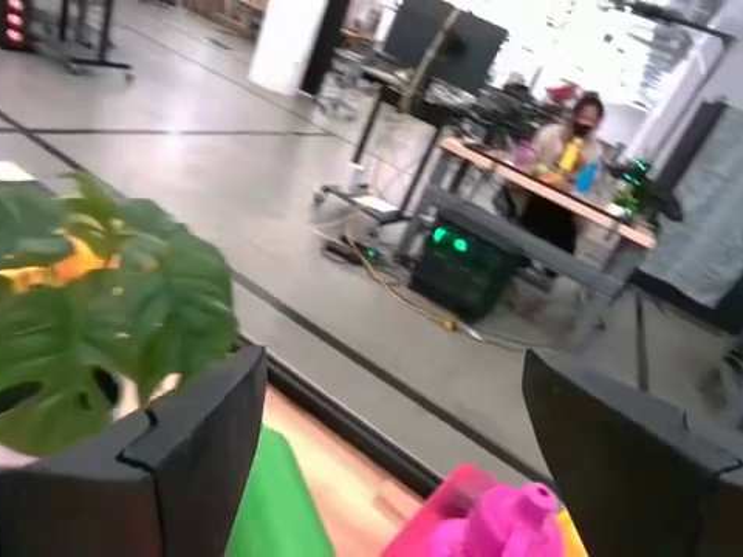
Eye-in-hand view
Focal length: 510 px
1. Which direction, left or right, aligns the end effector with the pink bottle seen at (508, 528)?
right
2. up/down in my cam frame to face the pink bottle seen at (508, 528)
down
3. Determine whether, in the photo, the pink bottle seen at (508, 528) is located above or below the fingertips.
below
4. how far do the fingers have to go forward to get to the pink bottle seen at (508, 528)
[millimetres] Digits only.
97
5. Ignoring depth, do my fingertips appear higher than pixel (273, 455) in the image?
yes
